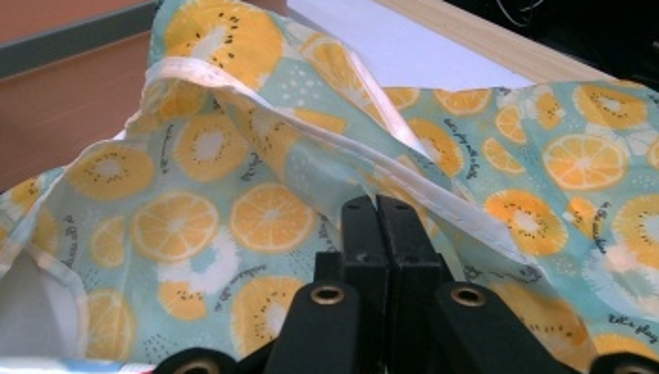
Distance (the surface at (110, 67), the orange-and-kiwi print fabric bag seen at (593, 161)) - 31 cm
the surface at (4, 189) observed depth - 25 cm
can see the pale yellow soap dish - 0
